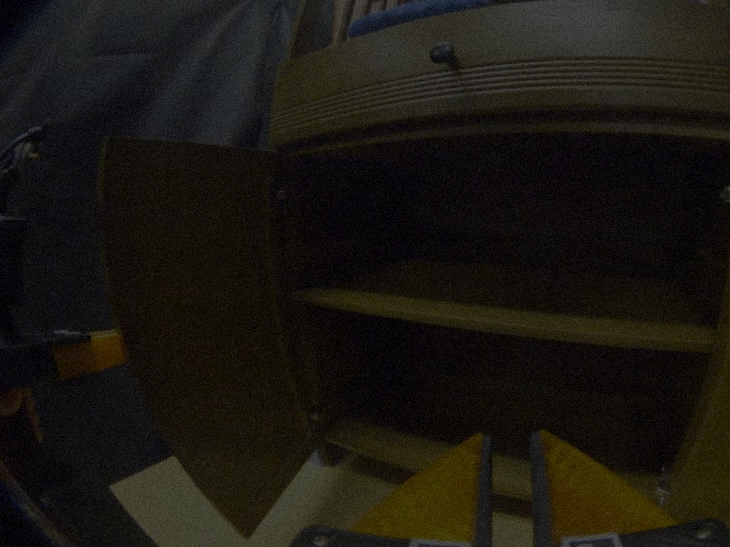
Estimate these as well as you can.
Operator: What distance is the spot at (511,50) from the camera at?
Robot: The camera is 27.2 cm from the spot at (511,50).
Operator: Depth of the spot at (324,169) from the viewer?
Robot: Depth: 53.0 cm.
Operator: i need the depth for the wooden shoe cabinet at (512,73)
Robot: That's 27.4 cm.
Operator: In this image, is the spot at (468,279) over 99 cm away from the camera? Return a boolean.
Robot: false
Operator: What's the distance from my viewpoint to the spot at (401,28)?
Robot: 34.4 cm, roughly.
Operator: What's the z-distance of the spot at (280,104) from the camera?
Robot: Its depth is about 45.2 cm.
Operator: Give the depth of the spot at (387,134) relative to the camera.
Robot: I'd say 36.9 cm.
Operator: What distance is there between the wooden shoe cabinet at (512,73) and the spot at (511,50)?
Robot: I'd say 3.1 cm.
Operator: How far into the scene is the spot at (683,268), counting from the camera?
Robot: It's about 39.5 cm away.
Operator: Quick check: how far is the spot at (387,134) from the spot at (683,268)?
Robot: Roughly 45.7 cm.
